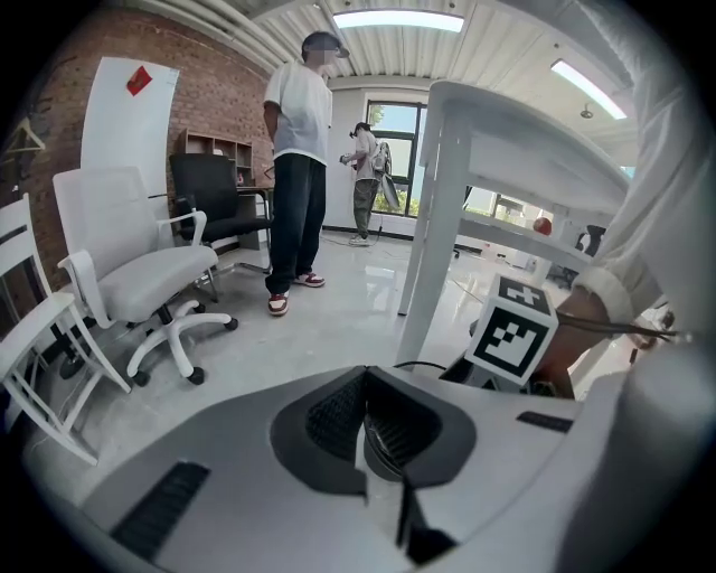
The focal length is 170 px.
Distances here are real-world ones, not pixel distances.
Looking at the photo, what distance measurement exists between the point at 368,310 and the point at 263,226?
0.875 m

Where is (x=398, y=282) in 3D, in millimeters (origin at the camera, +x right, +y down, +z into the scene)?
(288, -41, 1345)

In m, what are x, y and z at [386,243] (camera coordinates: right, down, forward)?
(0.362, -0.681, 2.549)

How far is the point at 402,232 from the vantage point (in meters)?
2.978

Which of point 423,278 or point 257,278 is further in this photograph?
point 257,278

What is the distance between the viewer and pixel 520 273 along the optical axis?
207.2 cm

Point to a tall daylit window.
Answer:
[404, 123]

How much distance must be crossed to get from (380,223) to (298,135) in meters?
2.455

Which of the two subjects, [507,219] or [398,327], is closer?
[398,327]

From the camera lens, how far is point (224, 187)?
942 millimetres

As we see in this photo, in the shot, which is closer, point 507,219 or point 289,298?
point 289,298

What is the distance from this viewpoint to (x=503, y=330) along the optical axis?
0.384 ft

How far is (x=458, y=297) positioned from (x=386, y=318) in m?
0.683

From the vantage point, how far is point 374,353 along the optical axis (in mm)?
695

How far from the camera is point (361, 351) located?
2.282 feet

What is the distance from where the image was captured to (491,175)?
48.4cm

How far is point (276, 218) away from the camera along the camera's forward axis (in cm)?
76.0

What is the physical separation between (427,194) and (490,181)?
286 millimetres
